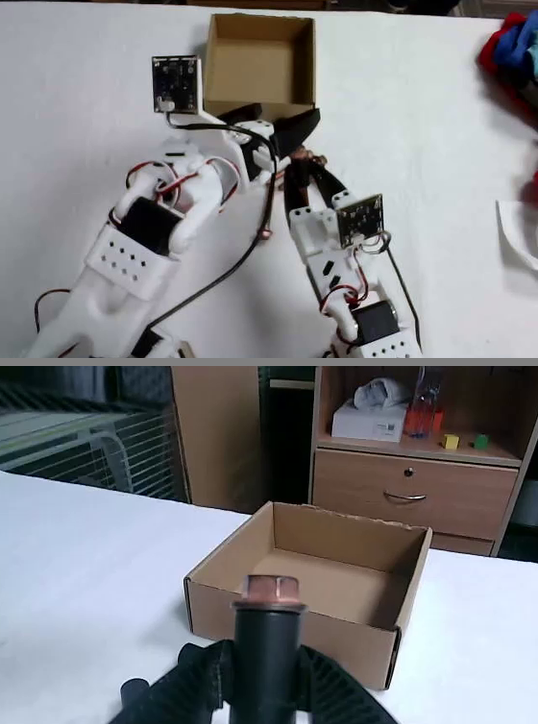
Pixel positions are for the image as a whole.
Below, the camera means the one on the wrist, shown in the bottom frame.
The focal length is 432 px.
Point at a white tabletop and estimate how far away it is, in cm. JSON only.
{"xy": [50, 544], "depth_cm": 45.0}
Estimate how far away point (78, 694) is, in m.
0.279
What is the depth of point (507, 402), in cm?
120.1
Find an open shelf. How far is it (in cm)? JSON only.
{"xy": [499, 451], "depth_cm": 108.0}
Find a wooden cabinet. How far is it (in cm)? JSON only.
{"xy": [342, 476], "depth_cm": 120.9}
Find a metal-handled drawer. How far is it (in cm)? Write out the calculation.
Position in the image: (443, 495)
Endpoints: (313, 488), (506, 508)
Size in pixels = √((506 − 313)² + (508 − 488)²) = 194 px
Real size ≈ 50.8 cm
Depth = focal length × real size / size in pixels = 432 × 50.8 / 194 = 113.1 cm
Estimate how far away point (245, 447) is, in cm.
148.7
